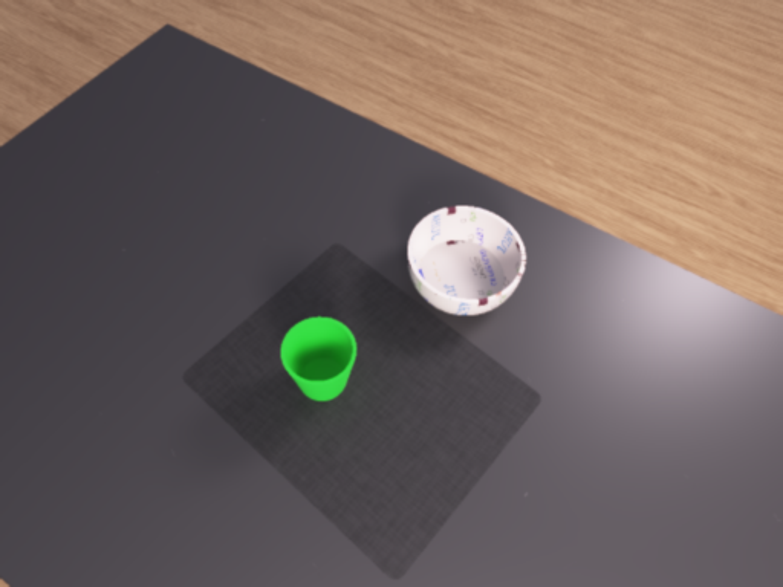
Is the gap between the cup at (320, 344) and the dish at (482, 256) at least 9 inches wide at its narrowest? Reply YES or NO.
NO
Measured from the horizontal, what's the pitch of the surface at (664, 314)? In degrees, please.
0
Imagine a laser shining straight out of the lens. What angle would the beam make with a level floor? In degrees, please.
58
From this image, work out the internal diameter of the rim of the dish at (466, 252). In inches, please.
6
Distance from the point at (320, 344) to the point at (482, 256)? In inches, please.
10
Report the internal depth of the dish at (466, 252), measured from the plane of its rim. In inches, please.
2
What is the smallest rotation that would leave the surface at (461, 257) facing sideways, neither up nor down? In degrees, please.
90
